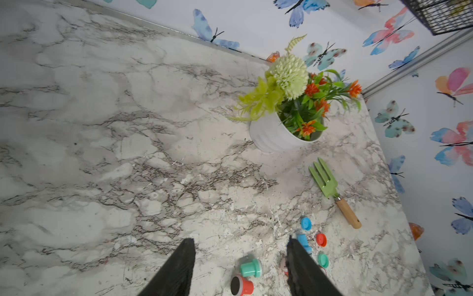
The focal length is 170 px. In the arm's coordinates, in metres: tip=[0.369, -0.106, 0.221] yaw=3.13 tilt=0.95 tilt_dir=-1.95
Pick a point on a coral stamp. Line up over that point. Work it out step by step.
Coral stamp: at (242, 285)
Where the gripper would land: (181, 231)
Gap right in the picture ≈ 0.099 m
Gap up in the picture ≈ -0.074 m
Picture right, in the arm's axes = (cos(yaw), sin(yaw)) = (cos(3.13), sin(3.13)) = (-1.000, 0.012)
Picture up, in the arm's axes = (-sin(yaw), cos(yaw)) = (-0.012, -1.000)
Move = gap right × picture right + gap up × picture up = 0.099 × (-1.000, 0.012) + (-0.074) × (-0.012, -1.000) = (-0.098, 0.075) m
Target = tip + move = (0.369, -0.106) + (-0.098, 0.075) = (0.271, -0.031) m
Length of the move = √((-0.098)² + 0.075²) = 0.123 m
Already lined up (within 0.02 m)? 0.123 ≥ 0.02, so no
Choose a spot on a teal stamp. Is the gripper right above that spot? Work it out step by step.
Teal stamp: at (250, 267)
Where the gripper would land: (181, 231)
Gap right in the picture ≈ 0.119 m
Gap up in the picture ≈ -0.054 m
Picture right, in the arm's axes = (cos(yaw), sin(yaw)) = (cos(3.13), sin(3.13)) = (-1.000, 0.012)
Picture up, in the arm's axes = (-sin(yaw), cos(yaw)) = (-0.012, -1.000)
Move = gap right × picture right + gap up × picture up = 0.119 × (-1.000, 0.012) + (-0.054) × (-0.012, -1.000) = (-0.118, 0.055) m
Target = tip + move = (0.369, -0.106) + (-0.118, 0.055) = (0.251, -0.051) m
Length of the move = √((-0.118)² + 0.055²) = 0.130 m
Lined up (within 0.02 m)? 0.130 ≥ 0.02, so no
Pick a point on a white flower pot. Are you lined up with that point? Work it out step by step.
White flower pot: at (271, 136)
Where the gripper would land: (181, 231)
Gap right in the picture ≈ 0.131 m
Gap up in the picture ≈ 0.153 m
Picture right, in the arm's axes = (cos(yaw), sin(yaw)) = (cos(3.13), sin(3.13)) = (-1.000, 0.012)
Picture up, in the arm's axes = (-sin(yaw), cos(yaw)) = (-0.012, -1.000)
Move = gap right × picture right + gap up × picture up = 0.131 × (-1.000, 0.012) + 0.153 × (-0.012, -1.000) = (-0.133, -0.151) m
Target = tip + move = (0.369, -0.106) + (-0.133, -0.151) = (0.236, -0.257) m
Length of the move = √((-0.133)² + (-0.151)²) = 0.201 m
Lined up (within 0.02 m)? 0.201 ≥ 0.02, so no
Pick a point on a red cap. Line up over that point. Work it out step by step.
Red cap: at (321, 240)
Where the gripper would land: (181, 231)
Gap right in the picture ≈ 0.320 m
Gap up in the picture ≈ -0.022 m
Picture right, in the arm's axes = (cos(yaw), sin(yaw)) = (cos(3.13), sin(3.13)) = (-1.000, 0.012)
Picture up, in the arm's axes = (-sin(yaw), cos(yaw)) = (-0.012, -1.000)
Move = gap right × picture right + gap up × picture up = 0.320 × (-1.000, 0.012) + (-0.022) × (-0.012, -1.000) = (-0.320, 0.026) m
Target = tip + move = (0.369, -0.106) + (-0.320, 0.026) = (0.049, -0.080) m
Length of the move = √((-0.320)² + 0.026²) = 0.321 m
Already lined up (within 0.02 m)? 0.321 ≥ 0.02, so no
